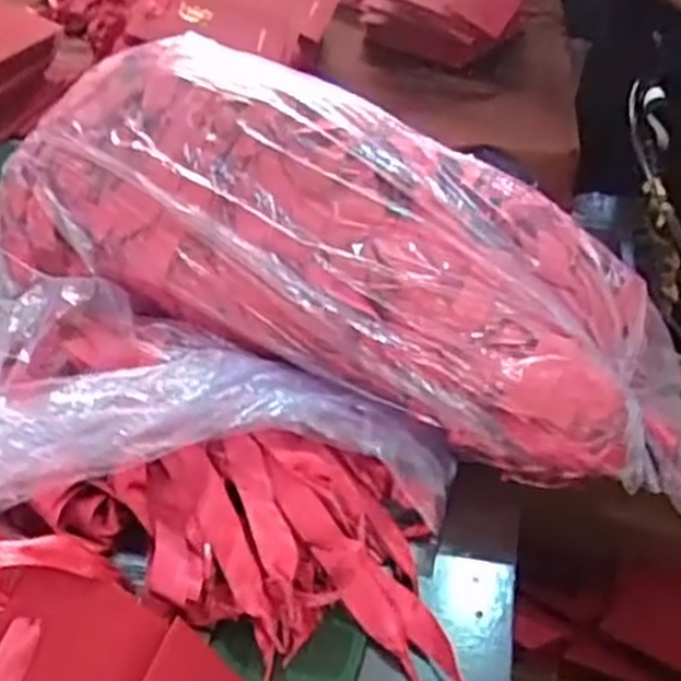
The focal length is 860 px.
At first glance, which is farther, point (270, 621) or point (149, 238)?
point (149, 238)

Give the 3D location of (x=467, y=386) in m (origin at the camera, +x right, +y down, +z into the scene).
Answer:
(0.072, 0.026, 0.492)

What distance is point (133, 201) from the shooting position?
22.75 inches

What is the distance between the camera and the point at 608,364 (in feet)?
1.747

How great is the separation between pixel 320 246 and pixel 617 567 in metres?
0.569

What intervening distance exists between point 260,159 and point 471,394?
21.6 centimetres

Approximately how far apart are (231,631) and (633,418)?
268mm

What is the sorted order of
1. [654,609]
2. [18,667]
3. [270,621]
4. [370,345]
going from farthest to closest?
1. [654,609]
2. [370,345]
3. [270,621]
4. [18,667]

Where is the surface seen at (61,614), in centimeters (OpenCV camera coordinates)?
(-12.7, 12.5, 38.3)

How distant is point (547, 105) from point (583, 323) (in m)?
0.468

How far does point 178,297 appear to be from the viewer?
55.6 centimetres

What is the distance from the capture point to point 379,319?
0.505 m

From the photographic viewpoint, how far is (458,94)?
3.006 ft

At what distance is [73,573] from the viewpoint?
39.1 centimetres

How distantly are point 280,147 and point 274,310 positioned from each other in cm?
11.8

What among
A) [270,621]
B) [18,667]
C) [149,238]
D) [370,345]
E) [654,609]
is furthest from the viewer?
[654,609]

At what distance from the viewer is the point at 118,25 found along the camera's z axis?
0.761m

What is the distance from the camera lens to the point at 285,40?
2.869 ft

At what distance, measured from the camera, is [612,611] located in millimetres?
926

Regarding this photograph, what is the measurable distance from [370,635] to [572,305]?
23.6 centimetres

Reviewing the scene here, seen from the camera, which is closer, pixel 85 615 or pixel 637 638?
pixel 85 615

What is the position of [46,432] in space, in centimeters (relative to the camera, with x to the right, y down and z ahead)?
(-15.7, 4.9, 45.1)

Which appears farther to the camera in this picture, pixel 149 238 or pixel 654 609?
pixel 654 609
